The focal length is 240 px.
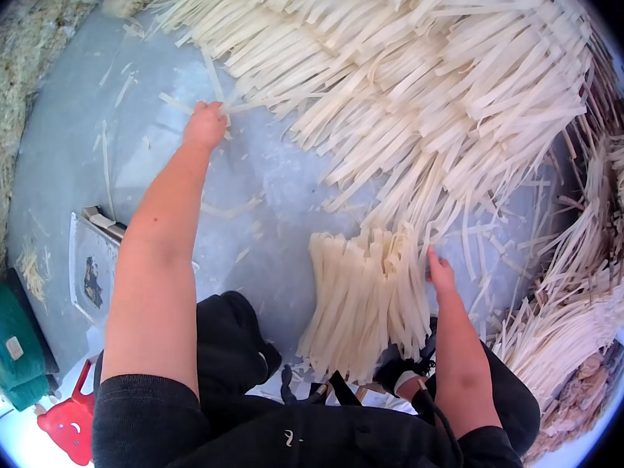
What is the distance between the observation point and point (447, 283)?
43.8 centimetres

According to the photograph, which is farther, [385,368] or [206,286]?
[385,368]

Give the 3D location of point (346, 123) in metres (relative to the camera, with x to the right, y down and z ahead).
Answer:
(0.073, -0.228, 0.456)

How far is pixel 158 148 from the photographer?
0.471m

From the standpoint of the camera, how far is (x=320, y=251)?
1.565ft

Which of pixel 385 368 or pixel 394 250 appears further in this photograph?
pixel 385 368

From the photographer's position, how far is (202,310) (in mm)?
435

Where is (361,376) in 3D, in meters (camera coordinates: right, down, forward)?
(0.124, 0.342, 0.494)

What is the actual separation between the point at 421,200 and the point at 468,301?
34.9cm

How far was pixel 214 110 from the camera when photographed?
0.371m

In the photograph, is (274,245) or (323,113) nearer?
(323,113)

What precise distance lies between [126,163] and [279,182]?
432mm

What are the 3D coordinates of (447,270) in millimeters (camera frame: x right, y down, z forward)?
(308, 82, 475)

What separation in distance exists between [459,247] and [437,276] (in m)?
0.148

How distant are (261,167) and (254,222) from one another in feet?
0.391

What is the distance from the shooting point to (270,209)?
0.506 metres

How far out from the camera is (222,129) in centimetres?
38.3

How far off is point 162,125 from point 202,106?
0.597 feet

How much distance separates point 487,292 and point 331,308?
493 mm

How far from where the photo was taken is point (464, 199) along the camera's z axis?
469 mm

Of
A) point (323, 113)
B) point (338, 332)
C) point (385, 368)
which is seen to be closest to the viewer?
point (323, 113)

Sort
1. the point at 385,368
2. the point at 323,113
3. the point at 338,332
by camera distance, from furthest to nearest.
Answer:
1. the point at 385,368
2. the point at 338,332
3. the point at 323,113

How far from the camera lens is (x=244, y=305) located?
533 millimetres
